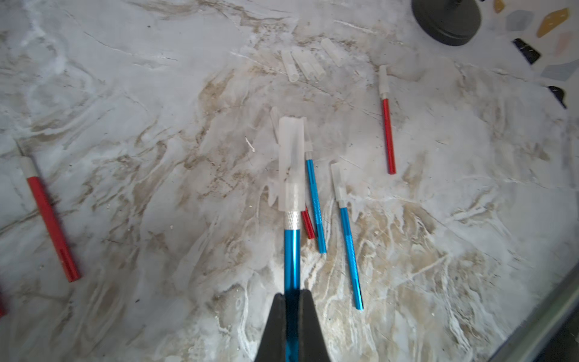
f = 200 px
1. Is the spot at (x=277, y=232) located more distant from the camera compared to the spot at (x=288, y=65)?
No.
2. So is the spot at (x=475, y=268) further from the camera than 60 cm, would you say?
No.
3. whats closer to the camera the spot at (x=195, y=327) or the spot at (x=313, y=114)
The spot at (x=195, y=327).
